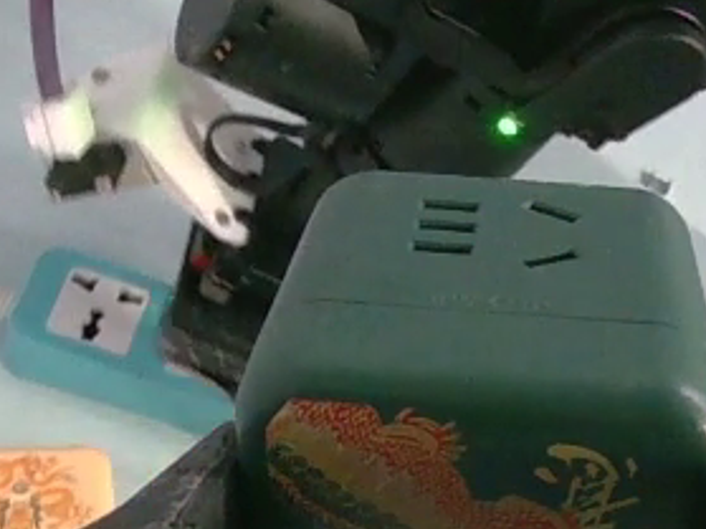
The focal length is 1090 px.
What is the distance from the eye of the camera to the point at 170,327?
384mm

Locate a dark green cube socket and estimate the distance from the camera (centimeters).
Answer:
(487, 431), 11.6 centimeters

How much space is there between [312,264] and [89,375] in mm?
348

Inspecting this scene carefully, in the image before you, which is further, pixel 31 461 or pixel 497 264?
pixel 31 461

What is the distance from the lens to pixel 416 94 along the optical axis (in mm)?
336

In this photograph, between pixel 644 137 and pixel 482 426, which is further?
pixel 644 137

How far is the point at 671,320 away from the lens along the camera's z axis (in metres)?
0.125

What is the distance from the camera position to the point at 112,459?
0.469m

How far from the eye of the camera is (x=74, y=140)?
378 mm

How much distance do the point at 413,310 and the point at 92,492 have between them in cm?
26.5

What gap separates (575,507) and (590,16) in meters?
0.204

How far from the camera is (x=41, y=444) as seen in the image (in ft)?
1.521

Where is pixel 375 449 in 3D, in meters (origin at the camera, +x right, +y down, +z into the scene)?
(0.003, 0.020, 0.119)

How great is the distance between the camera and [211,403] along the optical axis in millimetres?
468

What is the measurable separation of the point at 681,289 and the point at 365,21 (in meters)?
0.203

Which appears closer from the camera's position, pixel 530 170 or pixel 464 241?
pixel 464 241

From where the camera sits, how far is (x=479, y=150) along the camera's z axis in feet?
1.122

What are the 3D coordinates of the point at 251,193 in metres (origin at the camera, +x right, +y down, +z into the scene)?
(-0.033, -0.024, 0.388)
